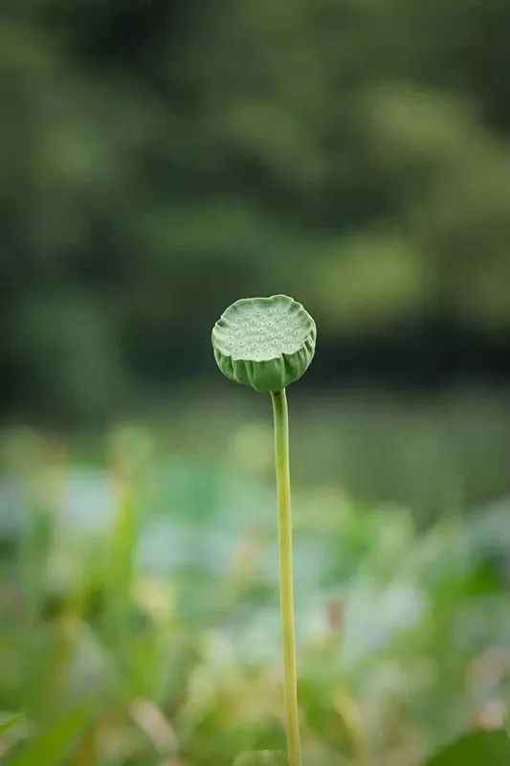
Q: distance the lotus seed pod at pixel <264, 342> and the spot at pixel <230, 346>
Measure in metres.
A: 0.032 m
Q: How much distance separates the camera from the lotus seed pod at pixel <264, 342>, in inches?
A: 49.2 in
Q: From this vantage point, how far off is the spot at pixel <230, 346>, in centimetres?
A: 124.9 cm
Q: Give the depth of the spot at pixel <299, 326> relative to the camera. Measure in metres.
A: 1.262 m
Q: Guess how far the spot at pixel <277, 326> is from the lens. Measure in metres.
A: 1.268 m
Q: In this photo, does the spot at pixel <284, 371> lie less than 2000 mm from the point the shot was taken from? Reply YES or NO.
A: YES
